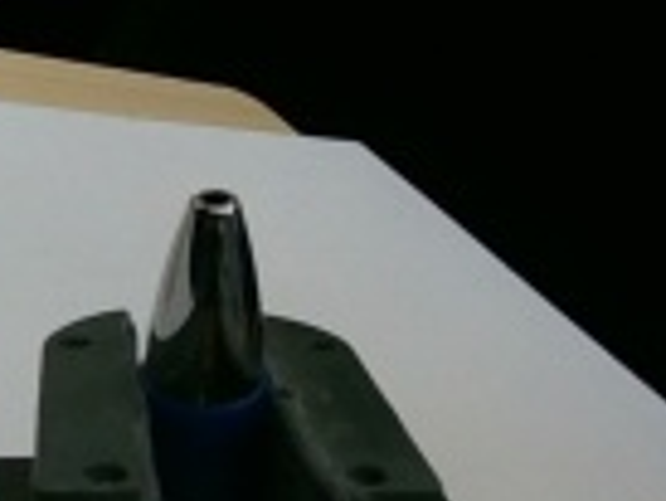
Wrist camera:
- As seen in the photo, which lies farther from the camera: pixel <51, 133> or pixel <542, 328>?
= pixel <542, 328>
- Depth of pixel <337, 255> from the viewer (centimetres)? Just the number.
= 51.2
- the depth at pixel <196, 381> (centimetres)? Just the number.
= 9.1
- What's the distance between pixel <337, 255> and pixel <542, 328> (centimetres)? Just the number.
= 12.8
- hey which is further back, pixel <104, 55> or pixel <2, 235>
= pixel <104, 55>
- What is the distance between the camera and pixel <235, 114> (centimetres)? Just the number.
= 67.9
